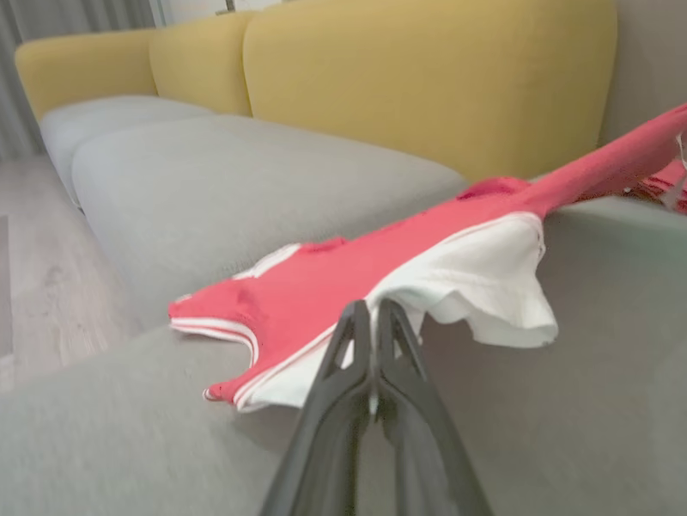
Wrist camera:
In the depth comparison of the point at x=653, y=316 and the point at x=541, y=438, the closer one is the point at x=541, y=438.
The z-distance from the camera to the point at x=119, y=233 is 0.748 meters.
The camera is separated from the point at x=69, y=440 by 0.249 meters.
